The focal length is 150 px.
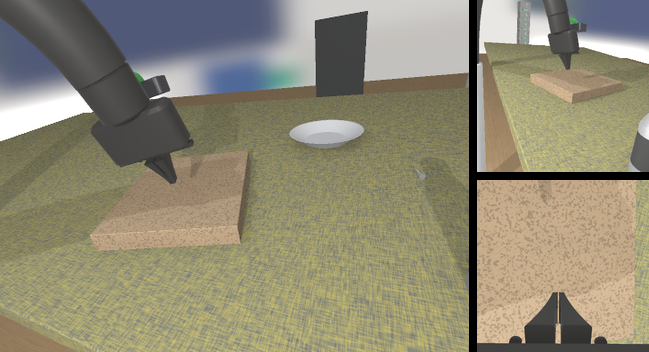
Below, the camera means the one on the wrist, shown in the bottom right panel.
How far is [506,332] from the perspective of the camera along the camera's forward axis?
15.1cm

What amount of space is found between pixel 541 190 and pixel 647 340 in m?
0.242

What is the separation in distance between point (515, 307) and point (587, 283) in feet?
0.257

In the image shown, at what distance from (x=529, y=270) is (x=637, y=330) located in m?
0.176

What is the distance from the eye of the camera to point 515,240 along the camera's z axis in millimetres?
146

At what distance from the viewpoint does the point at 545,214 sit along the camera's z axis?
0.150 metres

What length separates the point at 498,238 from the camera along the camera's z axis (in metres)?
0.142

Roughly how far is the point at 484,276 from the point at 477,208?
2.47 inches

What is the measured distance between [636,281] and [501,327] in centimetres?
17.7

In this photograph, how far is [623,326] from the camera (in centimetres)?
17.8

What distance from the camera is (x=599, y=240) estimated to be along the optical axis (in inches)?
6.42

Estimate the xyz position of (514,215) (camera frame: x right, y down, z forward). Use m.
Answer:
(-0.047, -0.048, 0.144)

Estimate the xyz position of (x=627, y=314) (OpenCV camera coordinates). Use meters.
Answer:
(0.074, 0.056, 0.177)

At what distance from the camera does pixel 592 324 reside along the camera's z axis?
0.556ft

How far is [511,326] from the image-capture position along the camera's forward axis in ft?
0.497

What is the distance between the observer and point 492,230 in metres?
0.141

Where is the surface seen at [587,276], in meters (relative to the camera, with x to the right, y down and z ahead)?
(0.027, 0.011, 0.164)
